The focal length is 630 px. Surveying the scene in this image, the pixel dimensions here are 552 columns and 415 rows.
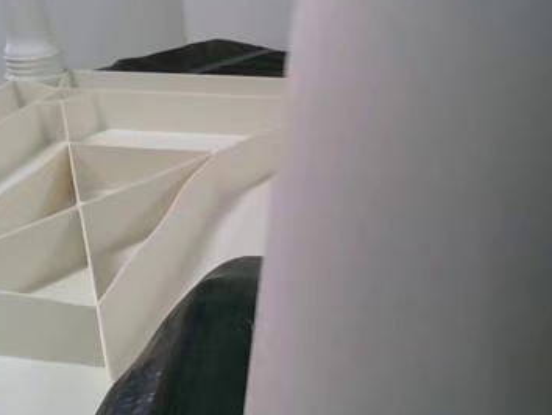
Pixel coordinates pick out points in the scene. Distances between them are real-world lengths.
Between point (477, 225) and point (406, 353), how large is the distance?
0.047 feet

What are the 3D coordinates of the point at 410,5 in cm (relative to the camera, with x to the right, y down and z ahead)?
(1.1, -1.7, 5.1)

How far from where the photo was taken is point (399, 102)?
0.054 metres

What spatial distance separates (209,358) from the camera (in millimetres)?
69

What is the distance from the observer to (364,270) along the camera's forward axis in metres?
0.058

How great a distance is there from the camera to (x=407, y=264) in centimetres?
5.6

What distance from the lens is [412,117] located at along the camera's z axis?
2.12 inches

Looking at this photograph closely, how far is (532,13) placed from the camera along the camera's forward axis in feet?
0.153

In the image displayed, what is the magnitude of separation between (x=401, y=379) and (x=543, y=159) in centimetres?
2.4

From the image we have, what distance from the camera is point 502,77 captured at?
0.049 meters

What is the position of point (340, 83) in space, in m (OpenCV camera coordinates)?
(0.006, -0.011, 0.058)

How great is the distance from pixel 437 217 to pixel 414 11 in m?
0.017

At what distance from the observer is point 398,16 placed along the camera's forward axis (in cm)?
5.2

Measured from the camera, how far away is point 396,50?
5.3 centimetres

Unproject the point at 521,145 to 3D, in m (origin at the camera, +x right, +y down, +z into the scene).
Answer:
(0.020, -0.005, 0.050)
